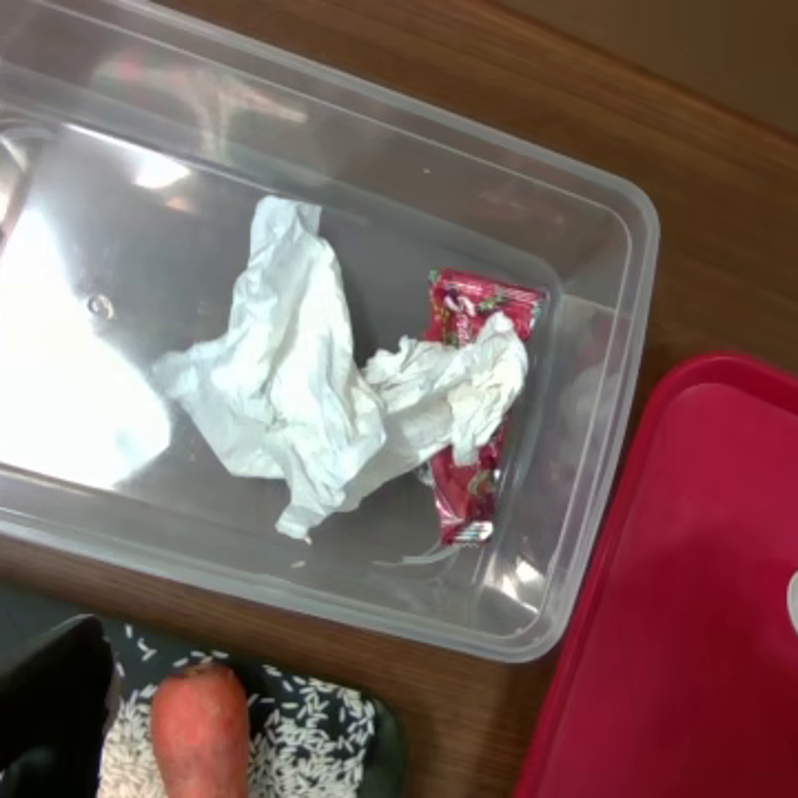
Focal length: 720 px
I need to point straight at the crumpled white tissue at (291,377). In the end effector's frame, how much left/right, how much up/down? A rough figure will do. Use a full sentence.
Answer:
It's 77mm to the left and 57mm down in the gripper's frame.
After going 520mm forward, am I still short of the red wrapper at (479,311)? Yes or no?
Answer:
no
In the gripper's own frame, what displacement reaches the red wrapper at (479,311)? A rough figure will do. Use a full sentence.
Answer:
The gripper should go 5mm to the right, 40mm down and 256mm forward.
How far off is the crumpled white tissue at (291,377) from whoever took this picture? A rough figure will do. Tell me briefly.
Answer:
I'd estimate 314mm.
